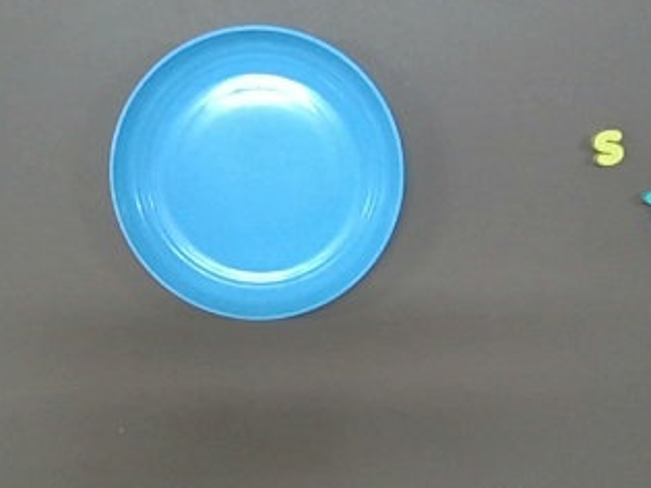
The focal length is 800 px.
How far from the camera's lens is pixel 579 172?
1.858ft

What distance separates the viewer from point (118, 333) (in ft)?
1.89

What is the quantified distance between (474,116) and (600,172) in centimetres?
9.8

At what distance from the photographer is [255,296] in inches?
21.89

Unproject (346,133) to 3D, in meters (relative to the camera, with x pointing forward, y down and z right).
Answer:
(0.549, -0.076, 0.014)

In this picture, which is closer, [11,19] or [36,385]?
[11,19]

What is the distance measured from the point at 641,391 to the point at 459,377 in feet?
0.44

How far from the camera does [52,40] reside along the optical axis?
54.3cm

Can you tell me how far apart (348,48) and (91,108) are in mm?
183

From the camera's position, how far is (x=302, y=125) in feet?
1.80

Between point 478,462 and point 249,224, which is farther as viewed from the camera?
point 478,462

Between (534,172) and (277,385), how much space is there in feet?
0.78

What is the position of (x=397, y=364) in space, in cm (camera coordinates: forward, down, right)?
(58.3, 8.7, 5.2)

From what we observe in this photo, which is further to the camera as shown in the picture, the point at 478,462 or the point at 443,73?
the point at 478,462

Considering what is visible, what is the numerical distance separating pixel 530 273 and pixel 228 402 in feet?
0.77

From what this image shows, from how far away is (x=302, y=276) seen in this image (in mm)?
559

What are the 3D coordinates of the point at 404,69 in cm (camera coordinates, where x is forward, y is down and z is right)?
(55.3, -12.1, 5.4)

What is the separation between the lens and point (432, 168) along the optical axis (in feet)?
1.85

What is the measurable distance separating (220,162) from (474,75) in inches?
7.32

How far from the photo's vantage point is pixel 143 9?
1.778 feet

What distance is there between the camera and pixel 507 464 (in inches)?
23.46
